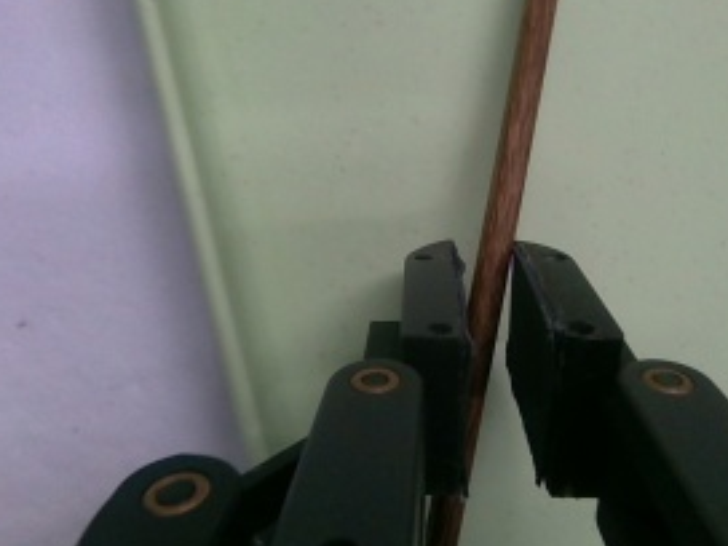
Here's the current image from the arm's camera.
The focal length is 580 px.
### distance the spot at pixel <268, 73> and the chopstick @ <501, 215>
They're about 49mm apart.

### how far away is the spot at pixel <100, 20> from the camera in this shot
Its depth is about 107mm.

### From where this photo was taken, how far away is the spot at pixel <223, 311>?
I'd estimate 94mm.

